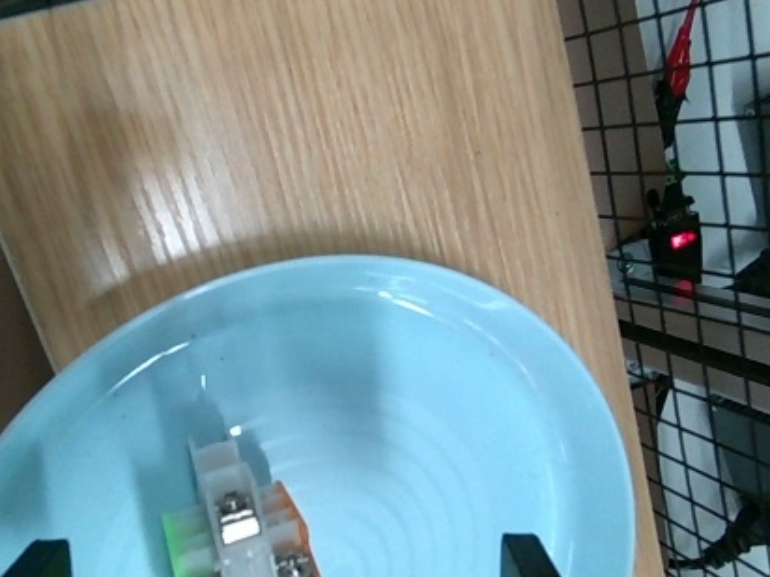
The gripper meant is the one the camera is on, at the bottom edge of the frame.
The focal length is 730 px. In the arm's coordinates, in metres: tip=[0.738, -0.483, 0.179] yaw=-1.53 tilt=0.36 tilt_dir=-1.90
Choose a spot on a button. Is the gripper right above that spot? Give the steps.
Button: pixel (247, 570)
Going straight down, the gripper lands at: (291, 552)
Offset right in the image ≈ -0.011 m
Offset up in the image ≈ 0.001 m
Image right, in the arm's axes = (cos(yaw), sin(yaw)) = (cos(-1.53), sin(-1.53)) = (0.041, -0.999)
Image up, in the arm's axes = (-sin(yaw), cos(yaw)) = (0.999, 0.041)
Move = offset right × image right + offset up × image up = -0.011 × (0.041, -0.999) + 0.001 × (0.999, 0.041) = (0.001, 0.011) m
Goal = tip + move = (0.738, -0.483) + (0.001, 0.011) = (0.739, -0.472) m
Length of the move = √(0.001² + 0.011²) = 0.011 m
Lined up (within 0.02 m)? 0.011 < 0.02, so yes
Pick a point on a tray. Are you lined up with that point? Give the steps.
Tray: pixel (443, 439)
Going straight down, the gripper lands at: (291, 552)
Offset right in the image ≈ 0.052 m
Offset up in the image ≈ 0.007 m
Image right, in the arm's axes = (cos(yaw), sin(yaw)) = (cos(-1.53), sin(-1.53)) = (0.041, -0.999)
Image up, in the arm's axes = (-sin(yaw), cos(yaw)) = (0.999, 0.041)
Move = offset right × image right + offset up × image up = 0.052 × (0.041, -0.999) + 0.007 × (0.999, 0.041) = (0.009, -0.052) m
Goal = tip + move = (0.738, -0.483) + (0.009, -0.052) = (0.747, -0.535) m
Length of the move = √(0.009² + (-0.052)²) = 0.053 m
Lined up (within 0.02 m)? 0.053 ≥ 0.02, so no
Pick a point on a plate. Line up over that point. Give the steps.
Plate: pixel (481, 419)
Going straight down, the gripper lands at: (291, 552)
Offset right in the image ≈ 0.064 m
Offset up in the image ≈ 0.012 m
Image right, in the arm's axes = (cos(yaw), sin(yaw)) = (cos(-1.53), sin(-1.53)) = (0.041, -0.999)
Image up, in the arm's axes = (-sin(yaw), cos(yaw)) = (0.999, 0.041)
Move = offset right × image right + offset up × image up = 0.064 × (0.041, -0.999) + 0.012 × (0.999, 0.041) = (0.015, -0.063) m
Goal = tip + move = (0.738, -0.483) + (0.015, -0.063) = (0.753, -0.546) m
Length of the move = √(0.015² + (-0.063)²) = 0.065 m
Lined up to begin with (within 0.02 m)? 0.065 ≥ 0.02, so no
